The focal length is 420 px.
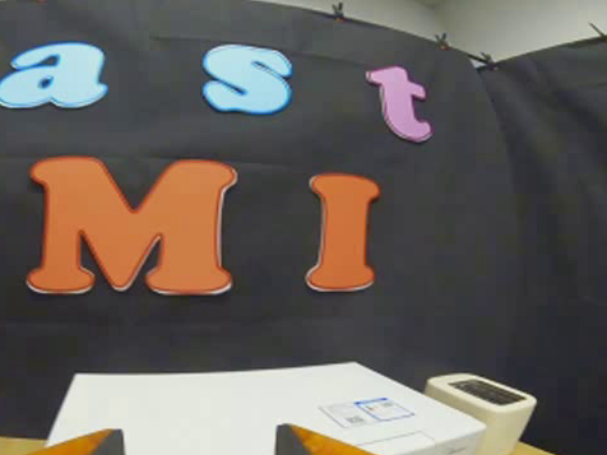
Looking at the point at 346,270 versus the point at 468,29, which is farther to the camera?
the point at 468,29

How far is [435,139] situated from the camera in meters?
1.02

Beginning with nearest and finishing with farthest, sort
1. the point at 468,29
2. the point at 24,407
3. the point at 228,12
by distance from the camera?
1. the point at 24,407
2. the point at 228,12
3. the point at 468,29

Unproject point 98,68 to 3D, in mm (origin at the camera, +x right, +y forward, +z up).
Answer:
(-390, 707, 390)

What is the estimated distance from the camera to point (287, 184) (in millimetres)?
822

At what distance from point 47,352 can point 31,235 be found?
263 mm

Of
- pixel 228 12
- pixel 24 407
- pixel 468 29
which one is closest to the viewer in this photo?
pixel 24 407

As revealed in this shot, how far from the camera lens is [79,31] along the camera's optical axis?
0.71 meters

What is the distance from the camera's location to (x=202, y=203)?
74.5cm

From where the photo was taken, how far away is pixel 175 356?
0.73 m

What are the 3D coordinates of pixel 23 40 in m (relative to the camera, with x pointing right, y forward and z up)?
(-0.565, 0.659, 0.505)

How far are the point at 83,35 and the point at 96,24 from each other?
0.134ft

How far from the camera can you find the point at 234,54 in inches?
32.08

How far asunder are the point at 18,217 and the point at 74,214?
111 millimetres

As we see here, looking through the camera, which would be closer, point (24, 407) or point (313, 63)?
point (24, 407)

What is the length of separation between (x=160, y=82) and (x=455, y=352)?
1.03m

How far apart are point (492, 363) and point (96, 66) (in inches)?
53.07

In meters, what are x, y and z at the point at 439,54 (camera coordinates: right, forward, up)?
(0.439, 1.085, 0.585)

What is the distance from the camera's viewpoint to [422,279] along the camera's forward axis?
38.24 inches

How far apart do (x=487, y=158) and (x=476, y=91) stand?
24.5cm

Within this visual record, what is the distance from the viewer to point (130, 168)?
0.70 meters

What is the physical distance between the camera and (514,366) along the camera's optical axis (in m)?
1.12
